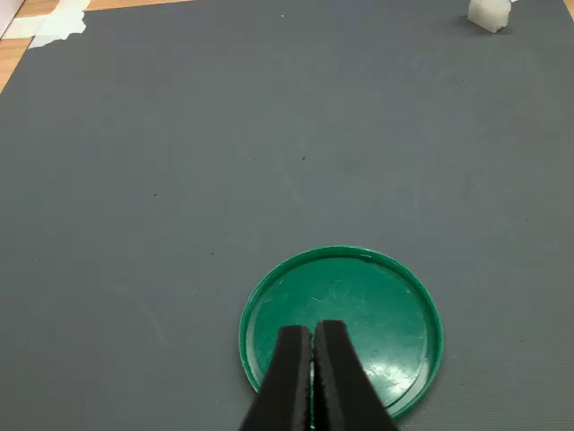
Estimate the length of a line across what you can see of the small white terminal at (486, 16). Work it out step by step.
Actual span ≈ 2.8 cm
Endpoints: (466, 16), (508, 16)
Span in the image = 508 − 466 = 42 px
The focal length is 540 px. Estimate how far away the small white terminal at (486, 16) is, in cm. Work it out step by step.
Distance from the camera = focal length × actual span ÷ span in the image = 540 × 2.8 ÷ 42 = 36.0 cm
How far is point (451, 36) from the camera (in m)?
0.365
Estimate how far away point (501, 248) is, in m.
0.258
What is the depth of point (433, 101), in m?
0.329
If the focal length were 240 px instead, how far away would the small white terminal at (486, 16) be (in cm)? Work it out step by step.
Distance from the camera = focal length × actual span ÷ span in the image = 240 × 2.8 ÷ 42 = 16.0 cm
